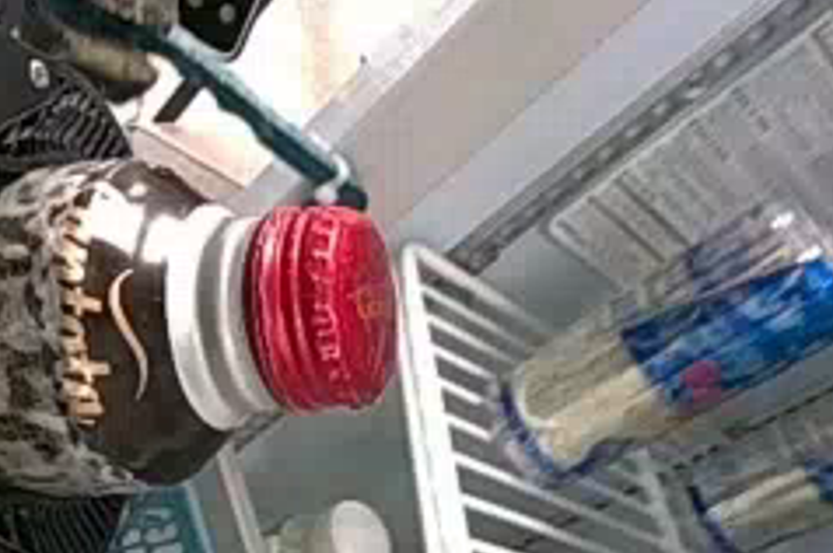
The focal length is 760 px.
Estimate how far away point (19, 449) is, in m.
0.123
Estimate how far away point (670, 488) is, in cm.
38.6
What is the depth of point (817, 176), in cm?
34.7
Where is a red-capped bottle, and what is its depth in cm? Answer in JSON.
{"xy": [33, 337], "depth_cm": 11.6}
